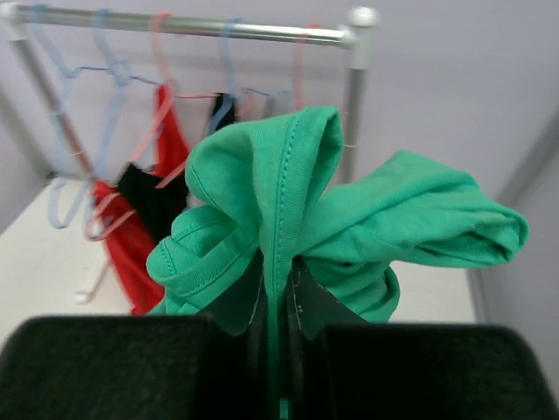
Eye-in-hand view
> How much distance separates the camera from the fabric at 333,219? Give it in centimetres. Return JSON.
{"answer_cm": 13.1}
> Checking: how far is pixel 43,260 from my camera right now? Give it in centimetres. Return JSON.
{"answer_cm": 77.8}
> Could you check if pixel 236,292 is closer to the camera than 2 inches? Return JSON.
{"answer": false}
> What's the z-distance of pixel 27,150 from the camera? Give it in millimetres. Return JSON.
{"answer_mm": 917}
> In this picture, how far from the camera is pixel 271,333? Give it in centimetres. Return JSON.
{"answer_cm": 9.4}
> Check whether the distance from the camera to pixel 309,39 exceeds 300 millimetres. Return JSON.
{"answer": true}
